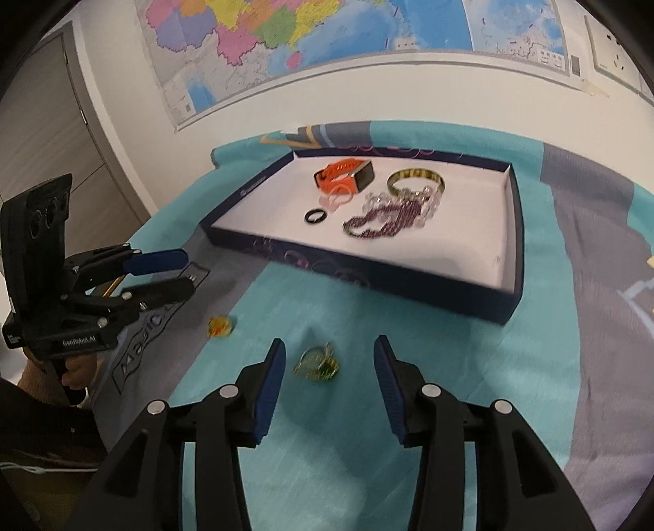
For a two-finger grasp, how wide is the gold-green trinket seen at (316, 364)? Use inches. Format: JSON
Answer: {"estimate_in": 1.1}
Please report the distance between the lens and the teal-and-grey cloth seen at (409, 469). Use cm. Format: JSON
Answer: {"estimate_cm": 9.1}
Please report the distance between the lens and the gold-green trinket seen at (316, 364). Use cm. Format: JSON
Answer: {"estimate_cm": 14.4}
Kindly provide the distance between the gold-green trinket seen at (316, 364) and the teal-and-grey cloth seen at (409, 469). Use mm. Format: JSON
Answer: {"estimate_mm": 81}
